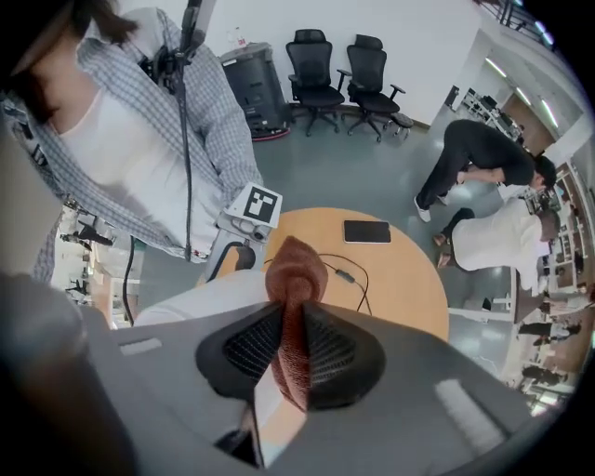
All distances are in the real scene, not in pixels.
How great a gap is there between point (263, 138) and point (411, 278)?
1895 mm

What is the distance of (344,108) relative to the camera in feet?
5.219

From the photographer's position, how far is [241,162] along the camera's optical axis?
0.255 m

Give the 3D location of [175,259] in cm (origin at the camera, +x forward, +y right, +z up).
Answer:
(120.2, -125.3, -27.6)

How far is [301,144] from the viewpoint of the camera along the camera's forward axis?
1481mm

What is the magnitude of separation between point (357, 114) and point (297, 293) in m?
2.533

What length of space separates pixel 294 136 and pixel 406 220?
5.181ft

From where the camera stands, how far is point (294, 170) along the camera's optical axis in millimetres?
1381

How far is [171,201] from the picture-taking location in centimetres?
27.5

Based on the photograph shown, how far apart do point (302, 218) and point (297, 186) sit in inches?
37.04

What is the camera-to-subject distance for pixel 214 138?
21.8cm

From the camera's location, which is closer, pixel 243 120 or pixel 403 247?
pixel 243 120

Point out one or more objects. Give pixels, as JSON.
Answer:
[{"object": "shade", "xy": [219, 297]}, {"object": "cloth", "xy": [296, 274]}]

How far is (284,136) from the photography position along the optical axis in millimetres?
1547

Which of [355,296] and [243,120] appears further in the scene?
[355,296]

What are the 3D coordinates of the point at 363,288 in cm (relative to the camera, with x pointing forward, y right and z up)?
(38.9, 20.9, -16.9)

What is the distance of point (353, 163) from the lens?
135.6 cm

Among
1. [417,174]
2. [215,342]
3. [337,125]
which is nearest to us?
[215,342]
